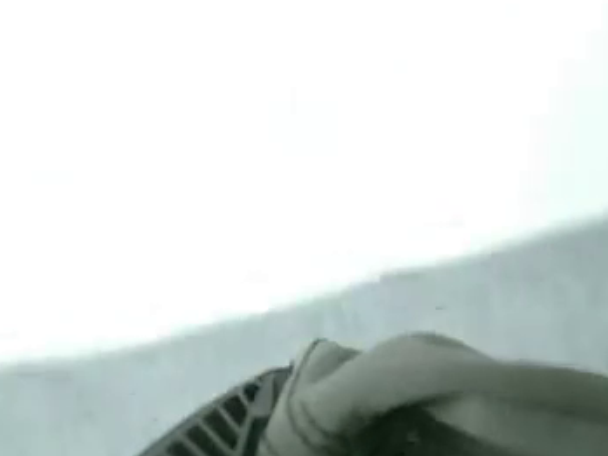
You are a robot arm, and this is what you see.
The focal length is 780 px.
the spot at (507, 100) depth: 18 in.
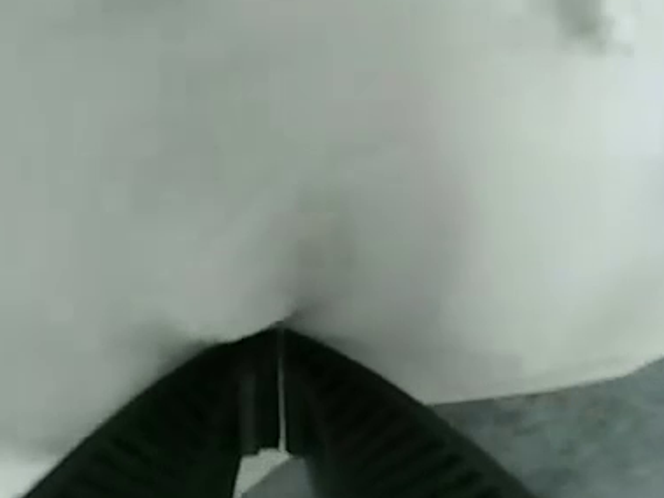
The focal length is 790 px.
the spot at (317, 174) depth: 5 in.
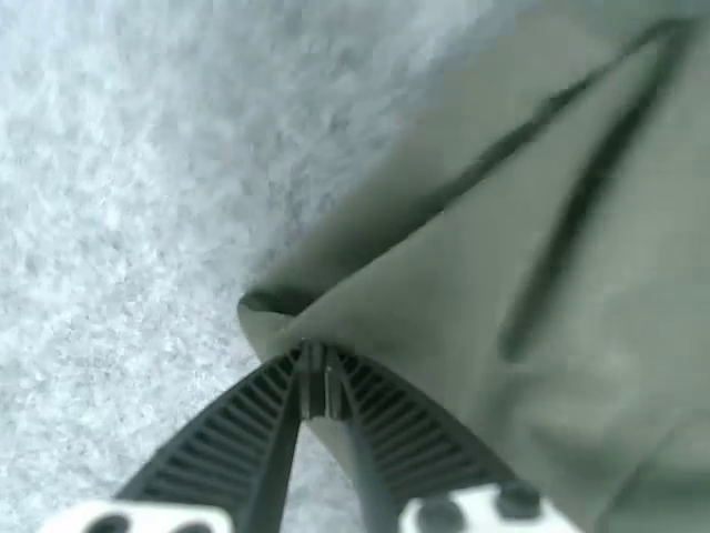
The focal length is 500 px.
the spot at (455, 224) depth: 6 in.
